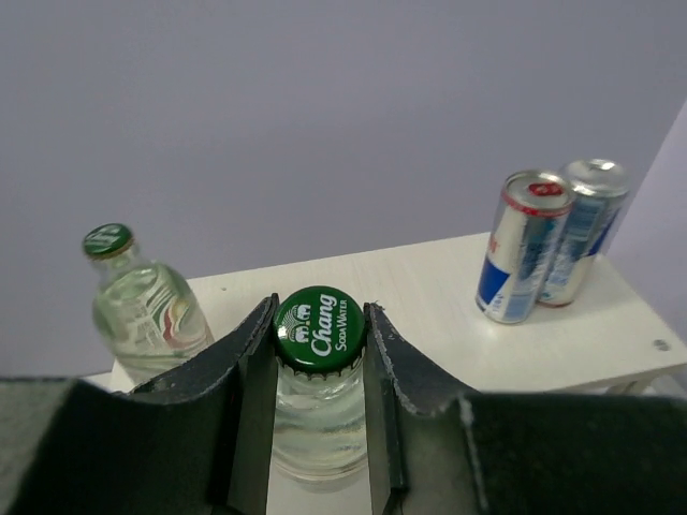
the point at (256,46) vs the point at (685,305) nearer camera ... The point at (256,46).
the point at (631,236) distance from lens ... 0.800 m.
viewer distance to the point at (536,305) ... 0.408 m.
